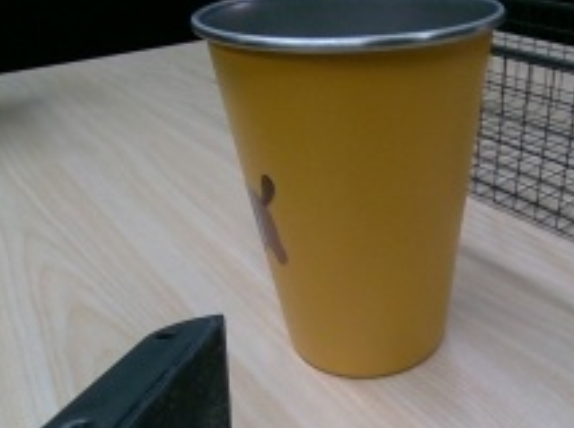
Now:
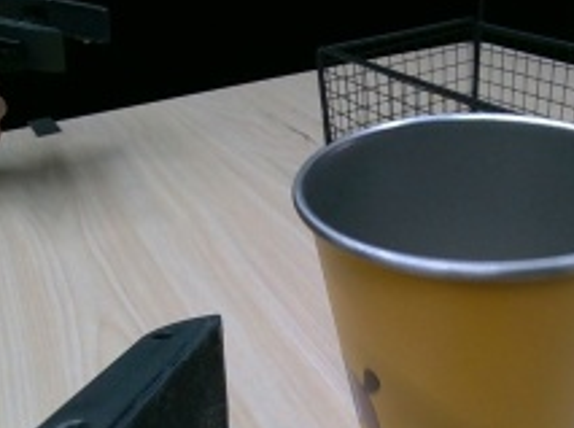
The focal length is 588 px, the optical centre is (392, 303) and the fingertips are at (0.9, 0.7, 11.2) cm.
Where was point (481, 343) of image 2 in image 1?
[356, 122]
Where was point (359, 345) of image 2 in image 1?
[254, 151]
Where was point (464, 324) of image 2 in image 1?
[340, 103]
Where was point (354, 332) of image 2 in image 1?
[249, 139]
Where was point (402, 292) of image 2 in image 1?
[285, 77]
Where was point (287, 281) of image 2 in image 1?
[208, 196]
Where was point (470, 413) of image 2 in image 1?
[353, 202]
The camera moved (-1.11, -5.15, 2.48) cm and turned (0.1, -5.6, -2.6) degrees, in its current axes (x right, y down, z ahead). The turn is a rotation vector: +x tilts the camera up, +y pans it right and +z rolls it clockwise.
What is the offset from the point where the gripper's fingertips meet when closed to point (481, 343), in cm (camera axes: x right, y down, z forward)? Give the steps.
Match in image 1: (356, 122)
Lens distortion: small
Corrected for the turn = (356, 122) rotated by (-0.1, 5.6, 2.6) degrees = (422, 123)
Parallax in y = 123 - 343 = -220 px
Pixels from centre = 123 - 303 = -180 px
Depth = (focal length * move down - pixels from centre * move ahead) / parallax = (588 * (-5.15) - (-180) * 2.48) / (-220) = (-3028.2 - (-446.4)) / (-220) = -2581.8 / (-220) = 11.7 cm
Right of the camera = (x - centre x) * depth / focal length = (481 - 392) * 11.7 / 588 = 1.8 cm
Down from the camera = (y - centre y) * depth / focal length = (343 - 303) * 11.7 / 588 = 0.8 cm
From the fingertips = (right, down, depth) - fingertips = (1.8, 0.8, 11.7) - (0.9, 0.7, 11.2) = (0.9, 0.1, 0.5) cm
Between the fingers? yes
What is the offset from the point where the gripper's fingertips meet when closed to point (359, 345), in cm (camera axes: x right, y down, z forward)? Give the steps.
Match in image 1: (254, 151)
Lens distortion: small
Corrected for the turn = (254, 151) rotated by (-0.1, 5.6, 2.6) degrees = (320, 150)
Parallax in y = 150 - 345 = -195 px
Pixels from centre = 150 - 303 = -153 px
Depth = (focal length * move down - pixels from centre * move ahead) / parallax = (588 * (-5.15) - (-153) * 2.48) / (-195) = (-3028.2 - (-379.44)) / (-195) = -2648.76 / (-195) = 13.6 cm
Right of the camera = (x - centre x) * depth / focal length = (359 - 392) * 13.6 / 588 = -0.8 cm
Down from the camera = (y - centre y) * depth / focal length = (345 - 303) * 13.6 / 588 = 1.0 cm
From the fingertips = (right, down, depth) - fingertips = (-0.8, 1.0, 13.6) - (0.9, 0.7, 11.2) = (-1.7, 0.3, 2.4) cm
Between the fingers? no
